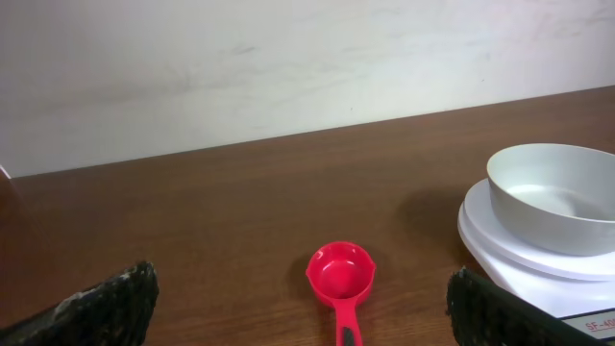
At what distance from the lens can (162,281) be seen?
0.331 meters

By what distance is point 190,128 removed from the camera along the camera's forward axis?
610 millimetres

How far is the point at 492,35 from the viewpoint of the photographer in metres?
0.563

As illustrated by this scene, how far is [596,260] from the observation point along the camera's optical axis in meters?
0.241

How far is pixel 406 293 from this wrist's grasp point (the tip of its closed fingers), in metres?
0.220

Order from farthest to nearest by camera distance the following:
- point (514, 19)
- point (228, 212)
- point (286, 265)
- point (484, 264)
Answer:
point (514, 19)
point (228, 212)
point (286, 265)
point (484, 264)

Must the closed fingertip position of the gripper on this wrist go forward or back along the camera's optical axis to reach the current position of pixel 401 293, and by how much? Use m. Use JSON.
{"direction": "forward", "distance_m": 0.187}

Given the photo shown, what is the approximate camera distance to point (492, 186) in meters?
0.272

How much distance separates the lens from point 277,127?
0.622 meters

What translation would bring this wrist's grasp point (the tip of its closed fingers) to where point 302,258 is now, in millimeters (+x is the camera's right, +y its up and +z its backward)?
(-6, -57, -240)

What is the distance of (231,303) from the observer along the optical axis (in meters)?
0.297

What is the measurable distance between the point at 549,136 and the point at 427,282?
1.218 feet

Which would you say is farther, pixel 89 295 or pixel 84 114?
pixel 84 114

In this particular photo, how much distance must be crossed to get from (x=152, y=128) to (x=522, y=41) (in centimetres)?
71.9

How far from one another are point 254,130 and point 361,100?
21.9cm

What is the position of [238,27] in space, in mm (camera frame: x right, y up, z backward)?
(-118, 248, -527)

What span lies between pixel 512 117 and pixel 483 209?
349 millimetres

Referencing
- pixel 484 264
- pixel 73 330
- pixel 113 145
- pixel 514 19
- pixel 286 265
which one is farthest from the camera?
pixel 113 145

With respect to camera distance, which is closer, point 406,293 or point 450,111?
point 406,293

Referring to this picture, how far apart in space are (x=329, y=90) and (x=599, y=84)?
0.553 m

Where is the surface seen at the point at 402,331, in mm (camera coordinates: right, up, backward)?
(76, -128, -252)

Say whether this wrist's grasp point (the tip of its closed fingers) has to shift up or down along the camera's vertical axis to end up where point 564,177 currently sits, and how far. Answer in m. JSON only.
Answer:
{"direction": "up", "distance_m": 0.030}

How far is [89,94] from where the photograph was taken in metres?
0.562

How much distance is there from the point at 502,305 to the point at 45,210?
62.2 centimetres

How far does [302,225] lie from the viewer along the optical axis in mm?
381

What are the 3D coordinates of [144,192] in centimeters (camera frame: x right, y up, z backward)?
(-26.2, -3.1, -49.7)

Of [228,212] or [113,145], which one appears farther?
[113,145]
